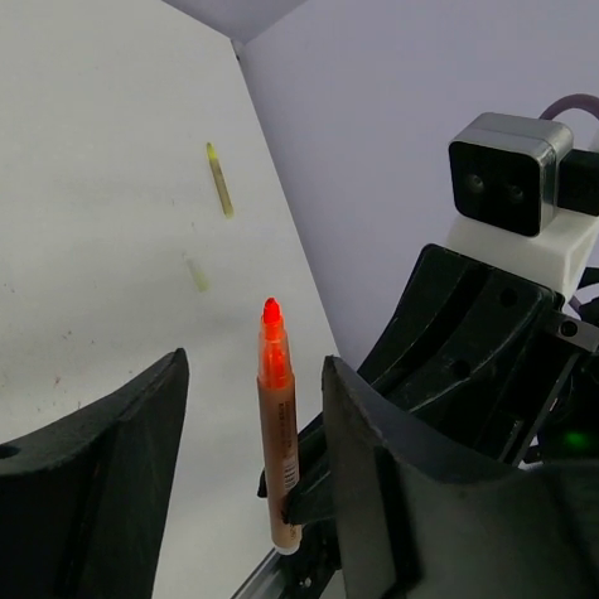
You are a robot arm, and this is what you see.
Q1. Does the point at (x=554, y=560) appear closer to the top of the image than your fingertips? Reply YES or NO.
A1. NO

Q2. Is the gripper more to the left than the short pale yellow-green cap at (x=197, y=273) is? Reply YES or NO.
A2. NO

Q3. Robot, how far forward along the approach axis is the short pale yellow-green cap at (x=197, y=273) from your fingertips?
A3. 30.6 centimeters

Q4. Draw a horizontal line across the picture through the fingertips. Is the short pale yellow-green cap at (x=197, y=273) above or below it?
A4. above

